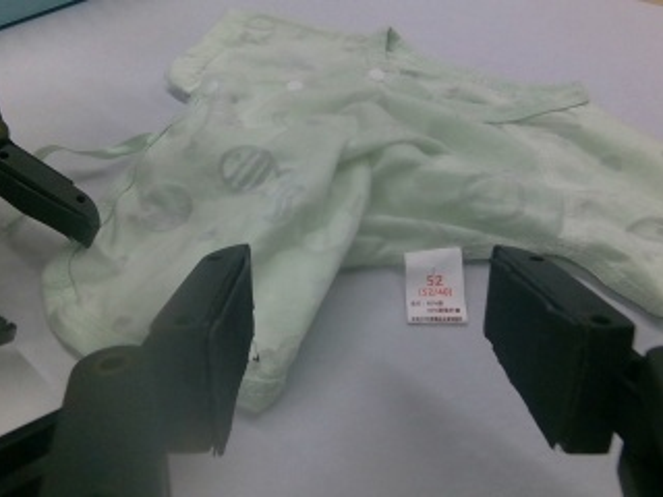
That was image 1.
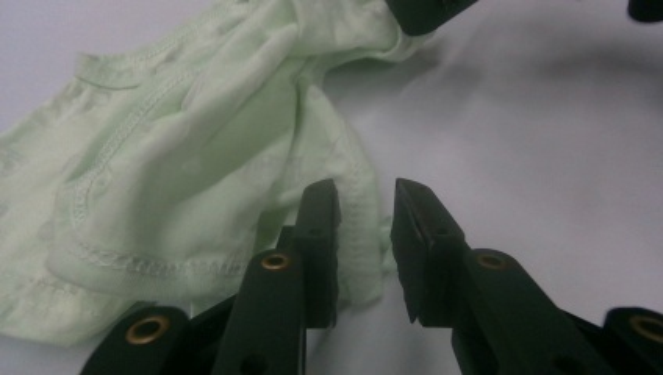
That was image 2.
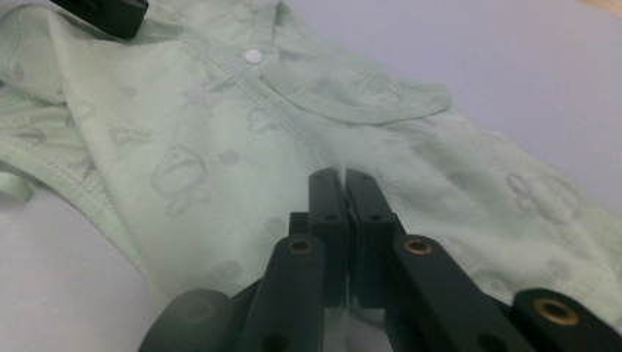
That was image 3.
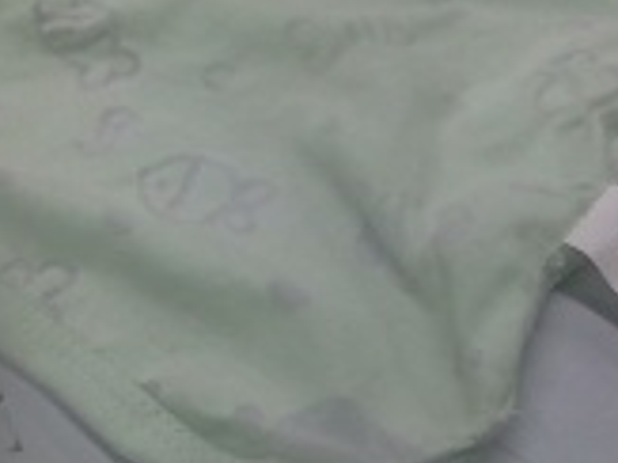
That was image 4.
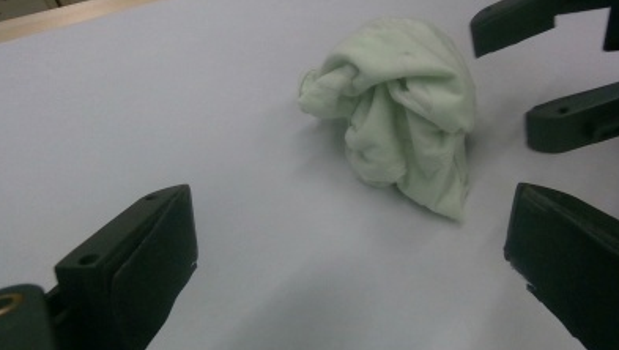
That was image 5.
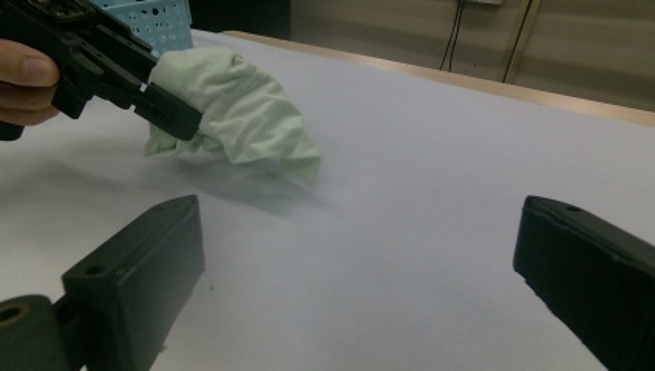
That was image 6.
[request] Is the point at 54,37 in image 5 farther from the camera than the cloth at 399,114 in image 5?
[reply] yep
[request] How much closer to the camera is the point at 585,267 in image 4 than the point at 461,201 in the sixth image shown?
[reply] 3.0 in
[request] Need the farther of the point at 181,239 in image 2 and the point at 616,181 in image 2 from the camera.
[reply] the point at 616,181 in image 2
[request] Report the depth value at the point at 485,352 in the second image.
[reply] 2.4 in
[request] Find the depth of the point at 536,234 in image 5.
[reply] 3.0 in
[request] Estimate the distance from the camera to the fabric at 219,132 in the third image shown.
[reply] 5.2 in
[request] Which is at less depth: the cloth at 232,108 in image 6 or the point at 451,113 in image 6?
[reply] the cloth at 232,108 in image 6
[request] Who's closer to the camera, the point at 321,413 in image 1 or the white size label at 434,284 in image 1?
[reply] the point at 321,413 in image 1
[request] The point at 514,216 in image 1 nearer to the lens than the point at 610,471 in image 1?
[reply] nope
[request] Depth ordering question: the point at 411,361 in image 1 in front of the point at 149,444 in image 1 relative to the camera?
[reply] nope
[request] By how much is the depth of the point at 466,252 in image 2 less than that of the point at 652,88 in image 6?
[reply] 41.9 in
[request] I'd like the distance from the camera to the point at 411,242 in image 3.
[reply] 2.8 in
